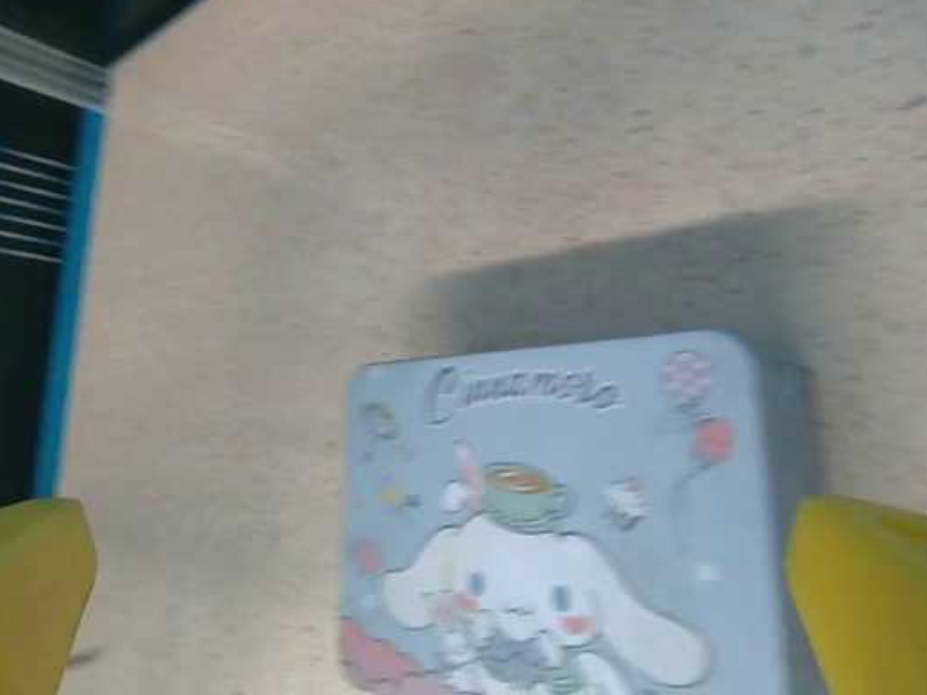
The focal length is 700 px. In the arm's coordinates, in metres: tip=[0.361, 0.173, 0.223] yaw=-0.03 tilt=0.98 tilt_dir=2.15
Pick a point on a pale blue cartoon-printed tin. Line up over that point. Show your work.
Pale blue cartoon-printed tin: at (569, 514)
Spot straight below the gripper: (755, 504)
Gap right in the image ≈ -0.059 m
Gap up in the image ≈ -0.004 m
Image right, in the arm's axes = (cos(yaw), sin(yaw)) = (cos(-0.03), sin(-0.03)) = (1.000, -0.030)
Image up, in the arm's axes = (-sin(yaw), cos(yaw)) = (0.030, 1.000)
Move = gap right · image right + gap up · image up = -0.059 · (1.000, -0.030) + (-0.004) · (0.030, 1.000) = (-0.059, -0.002) m
Target = tip + move = (0.361, 0.173) + (-0.059, -0.002) = (0.302, 0.171) m
Distance to move = √((-0.059)² + (-0.002)²) = 0.059 m
Already lined up (within 0.02 m)? 0.059 ≥ 0.02, so no
